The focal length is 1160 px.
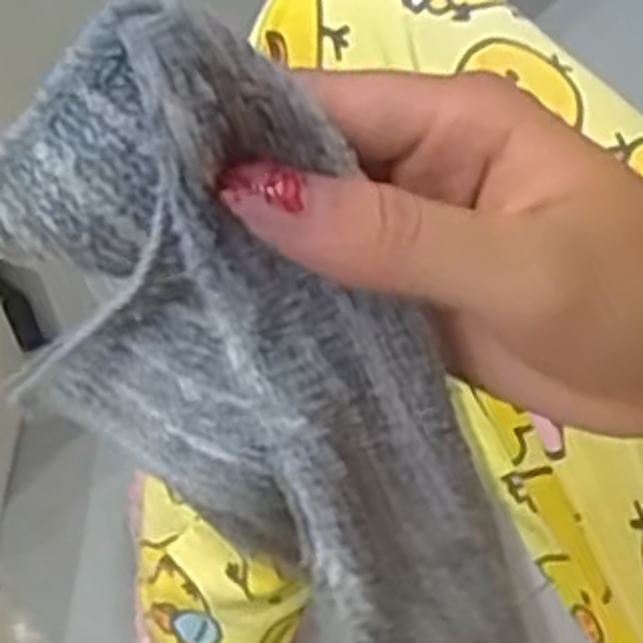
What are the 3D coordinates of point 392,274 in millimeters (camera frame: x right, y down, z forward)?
(13, -9, 212)

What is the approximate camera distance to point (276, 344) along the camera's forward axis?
0.746 feet

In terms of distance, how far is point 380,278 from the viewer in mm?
213

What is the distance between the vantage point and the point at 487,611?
0.283 m

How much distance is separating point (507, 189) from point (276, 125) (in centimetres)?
5.0

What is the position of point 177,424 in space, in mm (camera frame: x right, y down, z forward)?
(-29, 21, 245)

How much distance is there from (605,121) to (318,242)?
0.331 metres

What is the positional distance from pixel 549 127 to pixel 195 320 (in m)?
0.081

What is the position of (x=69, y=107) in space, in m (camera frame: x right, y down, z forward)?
(-0.043, -0.037, 0.205)

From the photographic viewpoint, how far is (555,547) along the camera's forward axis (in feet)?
1.706

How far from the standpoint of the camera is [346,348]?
238mm

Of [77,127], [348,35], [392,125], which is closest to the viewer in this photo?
[77,127]

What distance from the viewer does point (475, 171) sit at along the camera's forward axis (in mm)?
234

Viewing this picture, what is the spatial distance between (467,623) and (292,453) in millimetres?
80

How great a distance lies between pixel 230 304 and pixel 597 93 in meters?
0.343

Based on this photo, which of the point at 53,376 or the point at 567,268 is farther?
the point at 53,376

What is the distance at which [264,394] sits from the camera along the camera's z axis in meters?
0.228

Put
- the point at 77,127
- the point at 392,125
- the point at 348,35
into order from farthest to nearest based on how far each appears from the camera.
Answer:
the point at 348,35 → the point at 392,125 → the point at 77,127

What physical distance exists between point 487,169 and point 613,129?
0.295 meters

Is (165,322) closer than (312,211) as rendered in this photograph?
No

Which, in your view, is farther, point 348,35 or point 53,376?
point 348,35

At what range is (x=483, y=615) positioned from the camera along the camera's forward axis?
282 millimetres

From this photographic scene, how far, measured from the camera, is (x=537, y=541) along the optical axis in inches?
21.08
